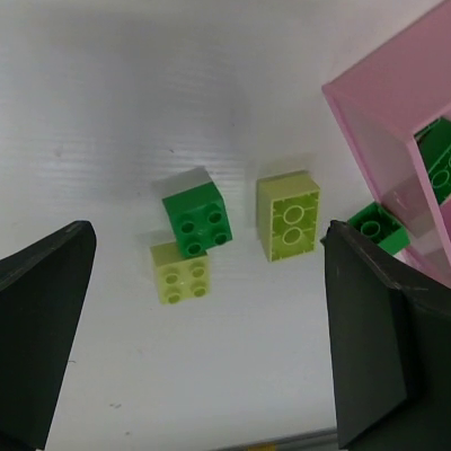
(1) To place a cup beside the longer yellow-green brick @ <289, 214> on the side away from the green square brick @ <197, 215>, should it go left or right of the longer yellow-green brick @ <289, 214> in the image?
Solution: Right
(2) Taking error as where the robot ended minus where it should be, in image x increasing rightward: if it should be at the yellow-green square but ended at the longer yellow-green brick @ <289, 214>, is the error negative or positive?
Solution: Positive
